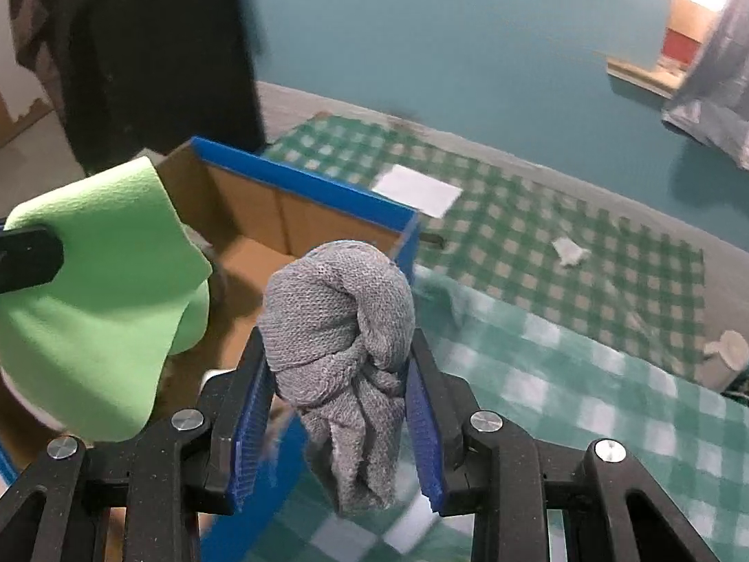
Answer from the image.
[request] 1.8 cm of clearance, enough for the grey sock roll at x=338, y=318? Yes or no?
[reply] No
[request] the light green cloth at x=81, y=343 vs the green checked cloth at x=635, y=294, which is further away
Use a full sentence.
[reply] From the camera's viewpoint, the farther of the light green cloth at x=81, y=343 and the green checked cloth at x=635, y=294 is the green checked cloth.
[request] Depth to the white paper at x=429, y=195, please. Report lengths in centimetres. Use a full sentence.
[reply] The white paper at x=429, y=195 sits 97 cm from the camera.
[request] What's the camera depth reading for the grey sock roll at x=338, y=318 (centimetres)? Use a full sentence.
[reply] The grey sock roll at x=338, y=318 is at a depth of 10 cm.
[request] Taking depth into account, what's the distance between the green checked cloth at x=635, y=294 and the light green cloth at x=81, y=343 (centimetres)? Use a full sentence.
[reply] The distance of the green checked cloth at x=635, y=294 from the light green cloth at x=81, y=343 is about 94 cm.
